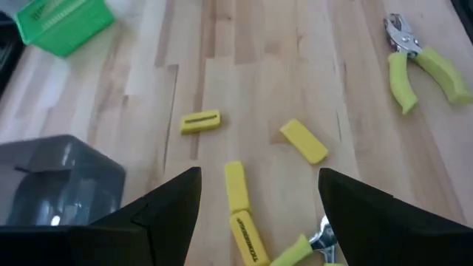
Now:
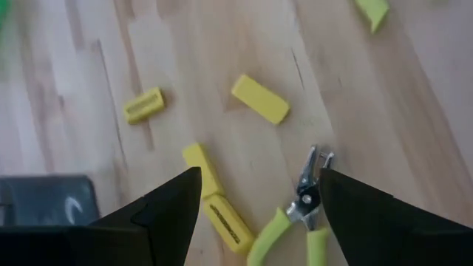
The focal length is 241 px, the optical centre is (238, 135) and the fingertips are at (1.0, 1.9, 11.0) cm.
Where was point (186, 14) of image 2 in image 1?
[257, 66]
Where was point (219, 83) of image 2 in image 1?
[271, 120]
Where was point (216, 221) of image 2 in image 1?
[239, 235]
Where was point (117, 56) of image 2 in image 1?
[189, 80]
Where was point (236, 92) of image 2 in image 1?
[284, 131]
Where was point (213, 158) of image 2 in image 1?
[250, 179]
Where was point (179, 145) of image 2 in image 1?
[222, 160]
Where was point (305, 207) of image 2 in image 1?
[327, 239]
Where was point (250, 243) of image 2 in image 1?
[266, 263]
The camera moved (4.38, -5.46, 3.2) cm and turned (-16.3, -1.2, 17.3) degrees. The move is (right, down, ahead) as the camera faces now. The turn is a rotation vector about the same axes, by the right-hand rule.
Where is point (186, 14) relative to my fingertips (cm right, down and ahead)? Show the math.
Same point in image 1: (257, 66)
Lens distortion: small
Corrected for the turn = (257, 66) rotated by (16.3, 1.2, -17.3) degrees = (229, -20)
Parallax in x = 229 - 186 = 43 px
Pixels from centre = 229 - 238 = -9 px
Depth = (focal length * move right - pixels from centre * move ahead) / parallax = (241 * 4.38 - (-9) * 3.2) / 43 = (1055.58 - (-28.8)) / 43 = 1084.38 / 43 = 25.2 cm
Right of the camera: about -5.5 cm
Down from the camera: about -12.8 cm
From the fingertips = (right, down, depth) - fingertips = (-5.5, -12.8, 25.2) - (1.0, 1.9, 11.0) = (-6.5, -14.7, 14.2) cm
Between the fingers? no
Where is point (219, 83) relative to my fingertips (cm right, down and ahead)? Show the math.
Same point in image 1: (271, 120)
Lens distortion: small
Corrected for the turn = (271, 120) rotated by (16.3, 1.2, -17.3) degrees = (261, 38)
Parallax in y = 38 - 83 = -45 px
Pixels from centre = 38 - 135 = -97 px
Depth = (focal length * move down - pixels from centre * move ahead) / parallax = (241 * (-5.46) - (-97) * 3.2) / (-45) = (-1315.86 - (-310.4)) / (-45) = -1005.46 / (-45) = 22.3 cm
Right of the camera = (x - centre x) * depth / focal length = (219 - 238) * 22.3 / 241 = -1.8 cm
Down from the camera = (y - centre y) * depth / focal length = (83 - 135) * 22.3 / 241 = -4.8 cm
From the fingertips = (right, down, depth) - fingertips = (-1.8, -4.8, 22.3) - (1.0, 1.9, 11.0) = (-2.8, -6.7, 11.3) cm
Between the fingers? no
